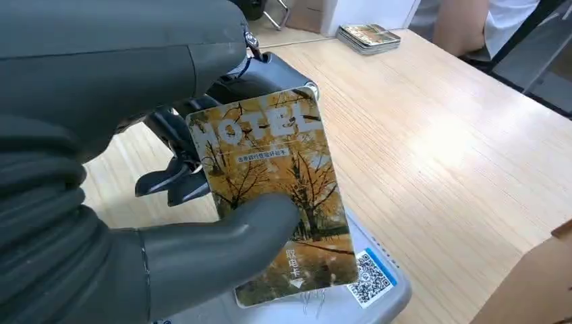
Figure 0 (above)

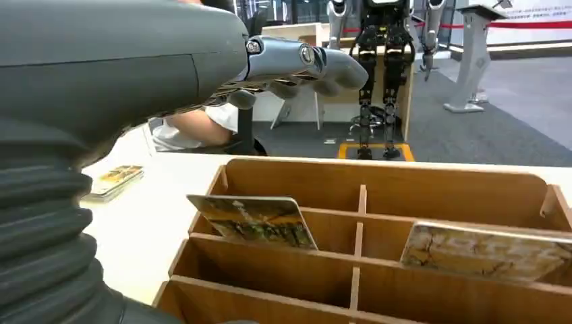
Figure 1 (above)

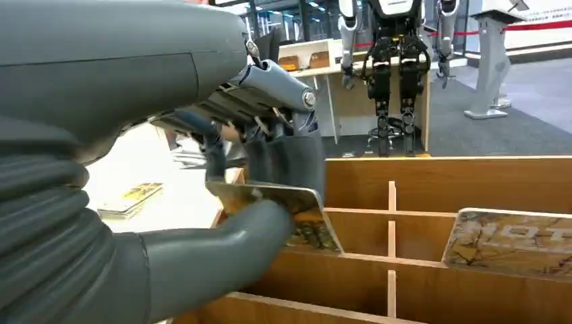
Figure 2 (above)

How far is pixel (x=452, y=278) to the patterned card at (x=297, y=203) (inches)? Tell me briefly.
Roughly 2.8 inches in a straight line.

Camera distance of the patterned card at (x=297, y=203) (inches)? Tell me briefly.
Maybe 4.5 inches.

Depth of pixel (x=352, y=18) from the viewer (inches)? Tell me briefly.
Depth: 75.9 inches.

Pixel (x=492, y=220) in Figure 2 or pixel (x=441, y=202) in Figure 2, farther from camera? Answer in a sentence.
Pixel (x=441, y=202) in Figure 2 is farther.

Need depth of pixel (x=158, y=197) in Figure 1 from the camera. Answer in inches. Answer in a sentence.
The depth is 18.2 inches.

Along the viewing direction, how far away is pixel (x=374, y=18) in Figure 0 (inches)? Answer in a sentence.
Its depth is about 17.8 inches.

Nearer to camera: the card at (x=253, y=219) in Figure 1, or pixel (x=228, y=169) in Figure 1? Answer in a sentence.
The card at (x=253, y=219) in Figure 1 is the nearer one.

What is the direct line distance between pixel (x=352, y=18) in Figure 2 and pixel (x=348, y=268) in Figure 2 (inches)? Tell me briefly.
Best guess: 82.7 inches.

